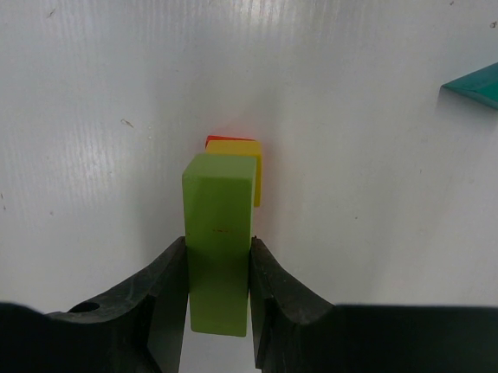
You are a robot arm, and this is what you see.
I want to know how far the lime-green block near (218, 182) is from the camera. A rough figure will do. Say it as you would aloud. eleven centimetres
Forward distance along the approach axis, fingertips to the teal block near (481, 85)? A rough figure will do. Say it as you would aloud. five centimetres
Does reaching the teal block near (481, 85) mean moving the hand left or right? right
